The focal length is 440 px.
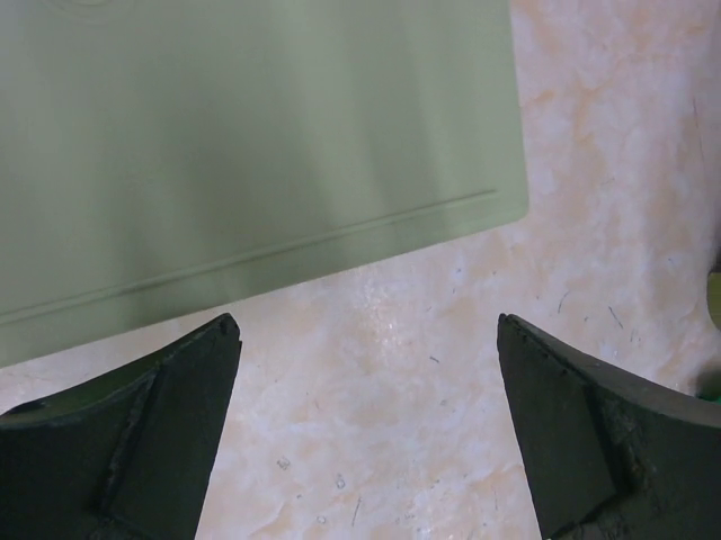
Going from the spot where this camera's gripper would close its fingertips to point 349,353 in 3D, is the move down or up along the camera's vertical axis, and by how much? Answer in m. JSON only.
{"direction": "down", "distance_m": 0.027}

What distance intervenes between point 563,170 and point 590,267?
72 millimetres

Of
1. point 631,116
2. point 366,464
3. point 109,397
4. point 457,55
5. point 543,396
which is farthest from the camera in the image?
point 631,116

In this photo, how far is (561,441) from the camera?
0.098 metres

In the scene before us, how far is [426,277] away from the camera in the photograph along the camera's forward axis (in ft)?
0.840

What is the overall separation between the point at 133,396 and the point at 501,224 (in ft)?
0.445

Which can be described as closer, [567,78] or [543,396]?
[543,396]

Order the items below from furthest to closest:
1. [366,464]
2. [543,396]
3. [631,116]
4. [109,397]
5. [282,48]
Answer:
1. [631,116]
2. [366,464]
3. [282,48]
4. [543,396]
5. [109,397]

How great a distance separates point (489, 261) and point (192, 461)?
8.16 inches

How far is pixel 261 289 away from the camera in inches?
5.56

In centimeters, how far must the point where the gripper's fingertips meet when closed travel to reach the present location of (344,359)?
10.2

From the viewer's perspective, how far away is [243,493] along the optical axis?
9.36 inches

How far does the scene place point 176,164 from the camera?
4.91 inches

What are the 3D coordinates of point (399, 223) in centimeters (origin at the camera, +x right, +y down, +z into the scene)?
(1.1, -1.6, 15.3)

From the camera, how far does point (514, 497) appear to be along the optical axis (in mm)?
313

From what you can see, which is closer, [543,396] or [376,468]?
[543,396]

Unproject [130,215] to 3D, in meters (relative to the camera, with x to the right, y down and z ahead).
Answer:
(-0.066, -0.016, 0.123)

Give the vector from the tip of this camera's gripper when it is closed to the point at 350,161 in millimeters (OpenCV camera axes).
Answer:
(-6, -55, -6)

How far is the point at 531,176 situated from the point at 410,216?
0.151 metres

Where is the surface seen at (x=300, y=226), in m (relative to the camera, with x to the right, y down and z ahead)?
(-0.021, -0.014, 0.141)

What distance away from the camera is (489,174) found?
0.533 ft

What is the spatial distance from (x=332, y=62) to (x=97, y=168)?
0.244ft

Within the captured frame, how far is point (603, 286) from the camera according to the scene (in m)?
0.309

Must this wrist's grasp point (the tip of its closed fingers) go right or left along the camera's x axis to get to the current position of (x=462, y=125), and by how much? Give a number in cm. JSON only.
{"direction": "right", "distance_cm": 3.3}

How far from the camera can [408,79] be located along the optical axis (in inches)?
5.69

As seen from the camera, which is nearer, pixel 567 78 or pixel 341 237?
pixel 341 237

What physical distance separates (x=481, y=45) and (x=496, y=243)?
0.456 feet
